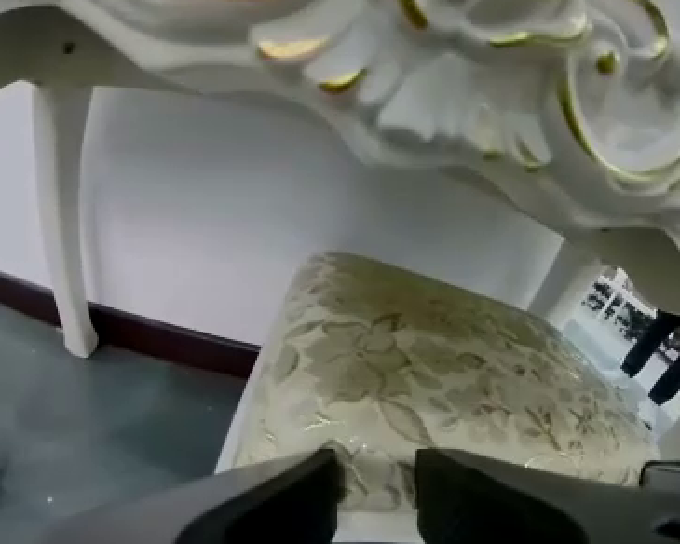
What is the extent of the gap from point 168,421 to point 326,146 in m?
0.549

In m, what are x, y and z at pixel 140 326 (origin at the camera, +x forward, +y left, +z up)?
(0.560, 0.444, -0.106)

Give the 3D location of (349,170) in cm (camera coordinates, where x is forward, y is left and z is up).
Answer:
(45.1, -1.3, 16.4)

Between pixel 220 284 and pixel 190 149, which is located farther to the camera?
pixel 220 284

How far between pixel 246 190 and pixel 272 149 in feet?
0.256

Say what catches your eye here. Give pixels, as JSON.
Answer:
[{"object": "stool", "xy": [420, 366]}]

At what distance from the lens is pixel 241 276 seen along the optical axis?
52.6cm

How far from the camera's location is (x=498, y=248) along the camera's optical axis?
49.9 centimetres

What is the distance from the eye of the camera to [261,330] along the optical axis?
0.577 m

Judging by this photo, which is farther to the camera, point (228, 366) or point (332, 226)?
point (228, 366)

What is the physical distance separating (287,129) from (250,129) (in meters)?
0.057

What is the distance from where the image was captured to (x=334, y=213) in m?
0.479

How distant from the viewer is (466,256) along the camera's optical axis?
508 millimetres

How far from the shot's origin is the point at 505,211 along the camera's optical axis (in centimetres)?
46.9

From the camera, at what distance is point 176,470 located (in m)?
0.356

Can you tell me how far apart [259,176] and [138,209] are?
0.231 m

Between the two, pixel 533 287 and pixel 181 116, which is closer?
pixel 181 116

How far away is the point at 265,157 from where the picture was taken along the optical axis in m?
0.438
